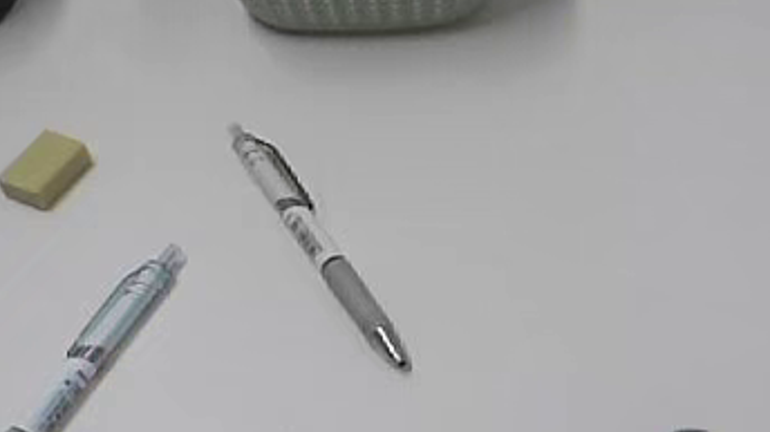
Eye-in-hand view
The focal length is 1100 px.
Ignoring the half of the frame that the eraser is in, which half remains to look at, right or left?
right
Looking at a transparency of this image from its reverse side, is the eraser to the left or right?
right
